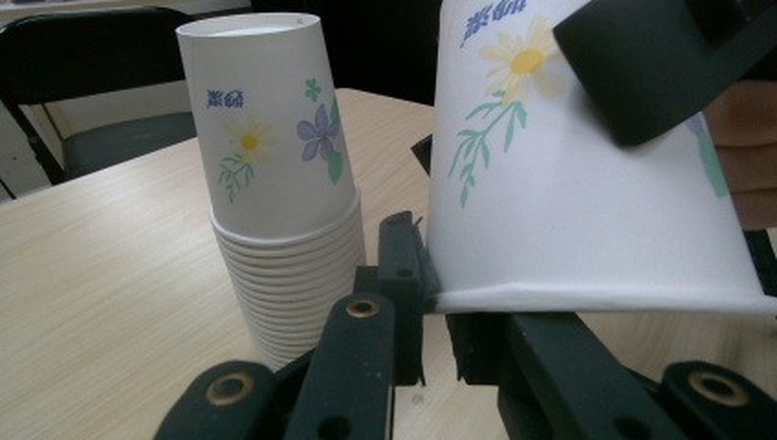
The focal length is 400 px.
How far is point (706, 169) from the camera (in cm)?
7.4
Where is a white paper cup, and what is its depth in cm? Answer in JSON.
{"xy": [275, 164], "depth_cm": 15.5}
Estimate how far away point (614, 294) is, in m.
0.07
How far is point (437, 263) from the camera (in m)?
0.09
